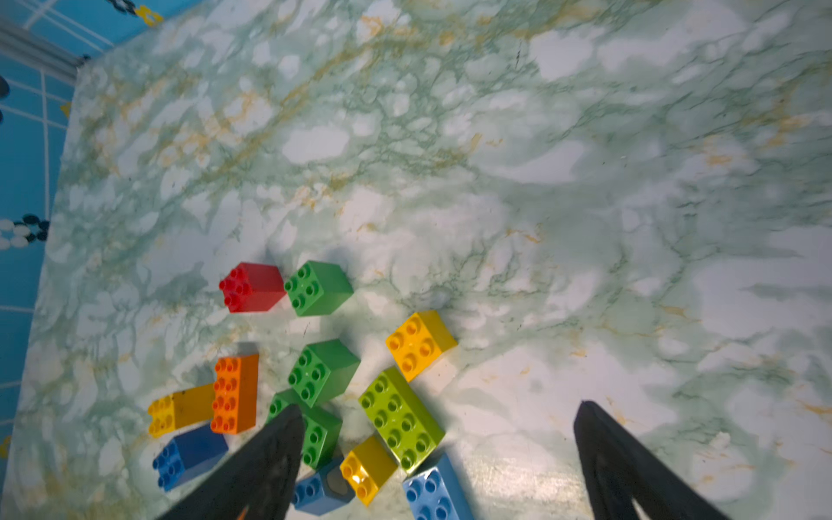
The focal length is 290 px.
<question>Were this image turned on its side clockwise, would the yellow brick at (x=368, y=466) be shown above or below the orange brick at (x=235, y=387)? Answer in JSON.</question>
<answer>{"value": "below"}</answer>
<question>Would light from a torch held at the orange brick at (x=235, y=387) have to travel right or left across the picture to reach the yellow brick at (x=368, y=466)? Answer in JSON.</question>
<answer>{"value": "right"}</answer>
